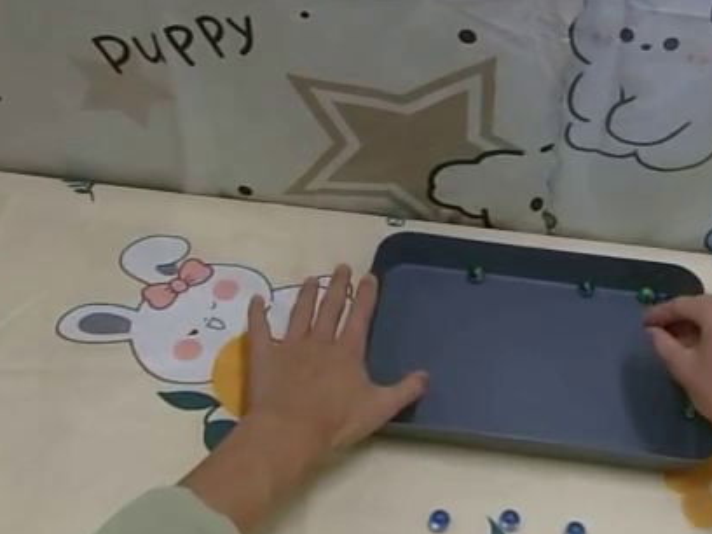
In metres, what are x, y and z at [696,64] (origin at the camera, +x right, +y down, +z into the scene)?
(0.251, -0.164, 0.596)

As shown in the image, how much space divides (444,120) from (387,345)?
20.5 centimetres

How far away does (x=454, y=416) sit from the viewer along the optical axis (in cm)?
64.9

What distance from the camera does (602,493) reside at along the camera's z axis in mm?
614

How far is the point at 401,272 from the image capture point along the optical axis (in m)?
0.725

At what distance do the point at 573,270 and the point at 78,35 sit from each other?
45.4 centimetres

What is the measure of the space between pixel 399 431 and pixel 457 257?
6.92 inches

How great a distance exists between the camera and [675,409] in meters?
0.649

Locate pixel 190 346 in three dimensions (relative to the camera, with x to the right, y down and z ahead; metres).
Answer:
(-0.125, 0.065, 0.696)

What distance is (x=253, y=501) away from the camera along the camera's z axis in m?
0.496

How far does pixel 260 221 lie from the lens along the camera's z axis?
76.4 cm

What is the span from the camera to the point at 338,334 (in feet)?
2.100

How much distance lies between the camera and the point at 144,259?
746mm

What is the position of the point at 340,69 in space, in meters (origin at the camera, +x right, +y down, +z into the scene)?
(-0.012, -0.168, 0.650)

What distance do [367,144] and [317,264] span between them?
0.120 meters

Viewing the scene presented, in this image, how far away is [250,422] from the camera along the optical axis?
0.547 meters
